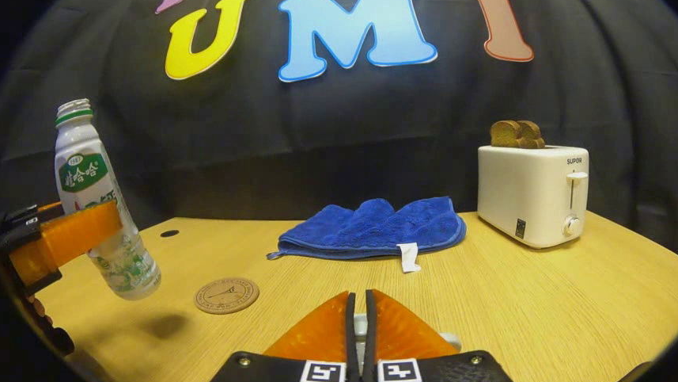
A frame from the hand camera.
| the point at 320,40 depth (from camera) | 20.2 inches |
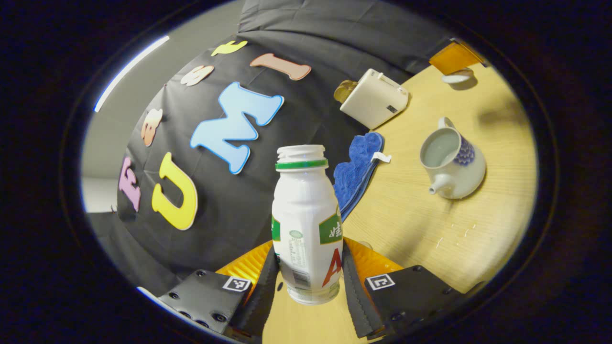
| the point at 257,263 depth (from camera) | 3.7 inches |
